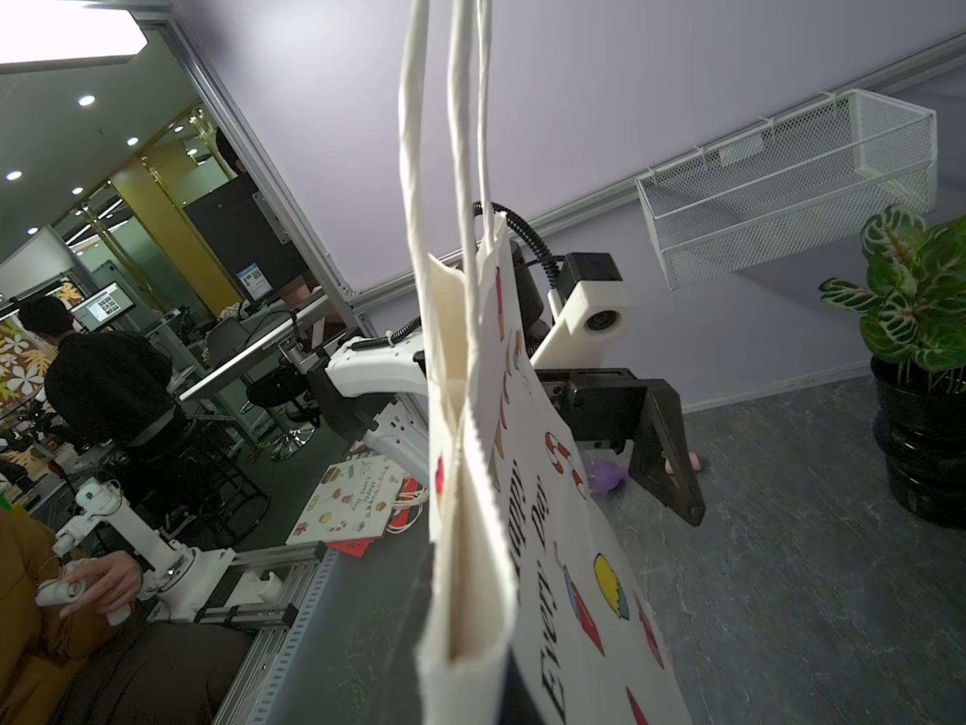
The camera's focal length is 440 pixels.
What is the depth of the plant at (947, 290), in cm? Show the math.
Physical size ≈ 15.5 cm
Edge pixels: (943, 223), (953, 392)
Size in the image = sqrt((953 - 943)^2 + (392 - 223)^2) = 169 px
Distance = focal length * physical size / size in the image = 440 * 15.5 / 169 = 40.4 cm
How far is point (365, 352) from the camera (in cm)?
54.9
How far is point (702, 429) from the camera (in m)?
0.722
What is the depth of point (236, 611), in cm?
88.6
